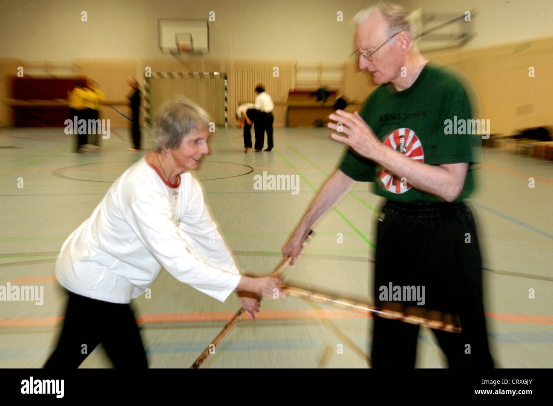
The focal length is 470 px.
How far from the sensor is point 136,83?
1337 centimetres

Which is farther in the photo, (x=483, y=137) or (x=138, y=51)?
(x=138, y=51)

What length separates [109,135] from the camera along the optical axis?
1963cm

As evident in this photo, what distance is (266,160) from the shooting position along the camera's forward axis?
484 inches

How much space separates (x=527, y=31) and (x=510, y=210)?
989 cm

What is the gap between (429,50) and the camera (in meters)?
17.6

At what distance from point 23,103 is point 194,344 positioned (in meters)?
23.3

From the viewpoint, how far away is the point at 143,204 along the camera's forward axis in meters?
1.88

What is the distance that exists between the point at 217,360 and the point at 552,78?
13509 millimetres

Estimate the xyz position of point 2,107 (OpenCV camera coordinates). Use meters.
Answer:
(-13.03, -4.55, 22.17)

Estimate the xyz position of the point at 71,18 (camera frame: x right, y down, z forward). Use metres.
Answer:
(-10.30, -9.27, 23.39)

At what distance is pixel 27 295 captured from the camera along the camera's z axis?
12.7 feet

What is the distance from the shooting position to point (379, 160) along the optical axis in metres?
1.72

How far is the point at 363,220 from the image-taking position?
6391 millimetres

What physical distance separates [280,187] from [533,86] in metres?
9.54

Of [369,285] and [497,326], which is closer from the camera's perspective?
[497,326]

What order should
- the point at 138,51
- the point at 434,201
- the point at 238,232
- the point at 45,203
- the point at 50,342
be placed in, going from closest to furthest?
the point at 434,201, the point at 50,342, the point at 238,232, the point at 45,203, the point at 138,51

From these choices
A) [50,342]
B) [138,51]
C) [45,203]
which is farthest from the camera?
[138,51]

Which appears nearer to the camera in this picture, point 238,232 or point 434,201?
point 434,201

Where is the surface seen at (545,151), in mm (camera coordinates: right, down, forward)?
(6966, -1340, 12062)

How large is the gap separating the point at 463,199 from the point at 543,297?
258 centimetres

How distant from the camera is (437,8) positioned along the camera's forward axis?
64.2ft

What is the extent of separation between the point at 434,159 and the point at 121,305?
1.48 meters
